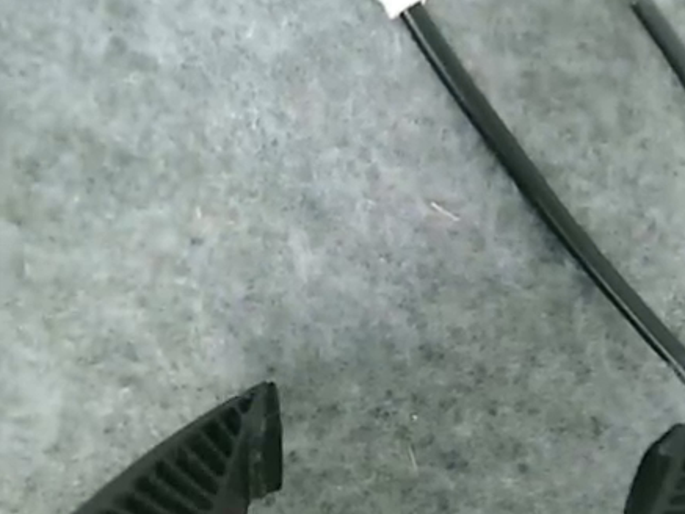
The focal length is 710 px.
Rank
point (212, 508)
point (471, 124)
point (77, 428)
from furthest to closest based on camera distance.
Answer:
point (471, 124) > point (77, 428) > point (212, 508)

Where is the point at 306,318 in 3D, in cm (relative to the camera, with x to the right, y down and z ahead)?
(-0.7, 1.2, 14.2)

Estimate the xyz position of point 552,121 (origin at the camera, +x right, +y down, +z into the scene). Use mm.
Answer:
(45, -29, 157)

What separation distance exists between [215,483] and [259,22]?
0.297 feet

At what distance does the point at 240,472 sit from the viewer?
10.7 centimetres

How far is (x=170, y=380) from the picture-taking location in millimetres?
135

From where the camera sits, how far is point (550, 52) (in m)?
0.158

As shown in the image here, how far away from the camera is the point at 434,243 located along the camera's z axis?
149 mm

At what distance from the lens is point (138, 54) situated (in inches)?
5.43

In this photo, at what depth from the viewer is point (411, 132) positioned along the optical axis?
15.0 cm

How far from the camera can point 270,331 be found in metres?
0.140

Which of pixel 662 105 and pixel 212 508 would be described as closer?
pixel 212 508

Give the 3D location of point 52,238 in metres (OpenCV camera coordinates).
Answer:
(-0.055, -0.003, 0.132)

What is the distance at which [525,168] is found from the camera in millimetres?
153

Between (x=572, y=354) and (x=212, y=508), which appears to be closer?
(x=212, y=508)

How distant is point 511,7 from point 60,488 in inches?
5.26

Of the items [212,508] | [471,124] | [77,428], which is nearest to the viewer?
[212,508]

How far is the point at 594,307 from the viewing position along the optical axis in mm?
157

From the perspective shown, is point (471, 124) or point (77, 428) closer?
point (77, 428)

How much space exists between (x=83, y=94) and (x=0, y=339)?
4.8 centimetres

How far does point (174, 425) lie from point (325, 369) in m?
0.031

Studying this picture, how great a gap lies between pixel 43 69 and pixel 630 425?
0.141 m

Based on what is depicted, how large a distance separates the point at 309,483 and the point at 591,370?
0.066 metres
